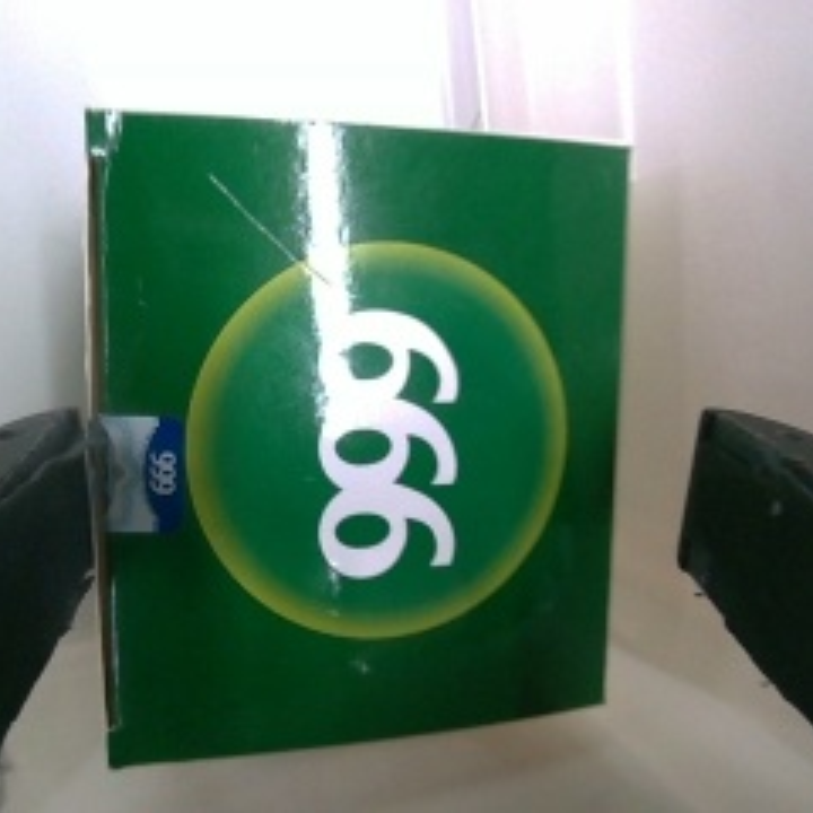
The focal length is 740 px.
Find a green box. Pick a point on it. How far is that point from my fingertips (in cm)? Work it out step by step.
Where the fingertips would meet: pixel (384, 462), depth ≈ 11.2 cm
Green box: pixel (357, 306), depth ≈ 8.7 cm
Ahead = object depth - fingertip depth = 8.7 - 11.2 = -2.5 cm
Right of the fingertips ≈ -0.5 cm
Down from the fingertips ≈ -2.0 cm
Straight-line distance = √(ahead² + right² + down²) = √((-2.5)² + (-0.5)² + (-2.0)²) = 3.2 cm
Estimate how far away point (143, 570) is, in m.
0.085
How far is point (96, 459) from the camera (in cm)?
8.3
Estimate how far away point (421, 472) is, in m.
0.090
